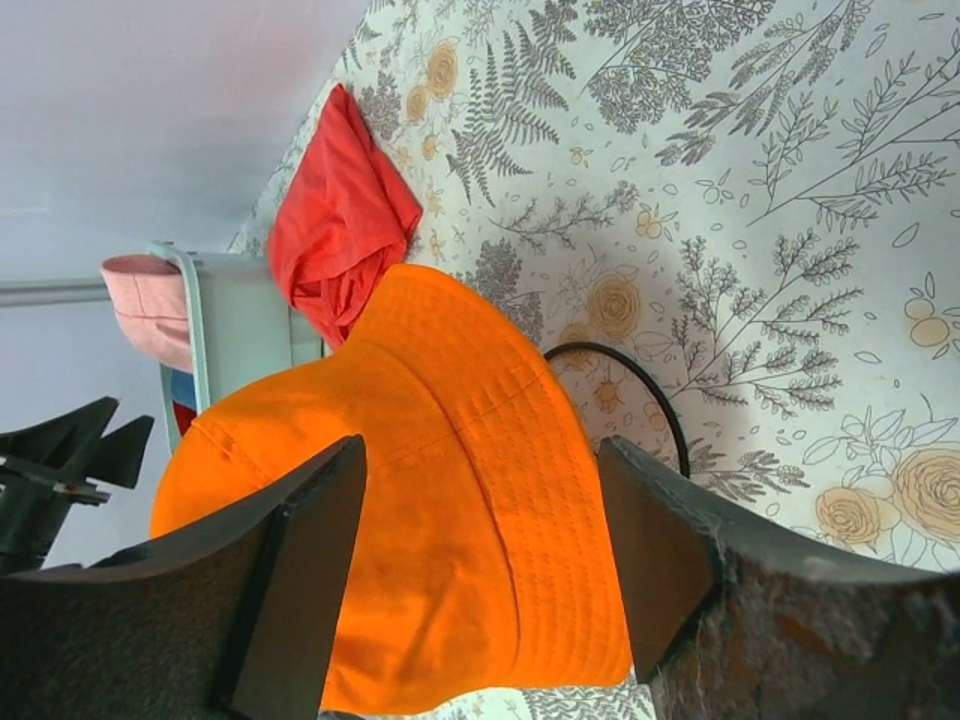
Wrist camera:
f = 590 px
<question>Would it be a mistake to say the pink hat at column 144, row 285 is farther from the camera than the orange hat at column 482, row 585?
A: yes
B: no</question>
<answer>B: no</answer>
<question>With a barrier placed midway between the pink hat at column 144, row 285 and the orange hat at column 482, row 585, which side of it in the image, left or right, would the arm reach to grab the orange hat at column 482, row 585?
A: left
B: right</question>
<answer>B: right</answer>
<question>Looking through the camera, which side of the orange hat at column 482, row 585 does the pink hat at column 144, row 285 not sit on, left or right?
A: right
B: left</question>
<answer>A: right</answer>
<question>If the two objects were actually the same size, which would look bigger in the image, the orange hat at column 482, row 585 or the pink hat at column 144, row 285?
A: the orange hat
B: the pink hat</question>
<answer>A: the orange hat</answer>
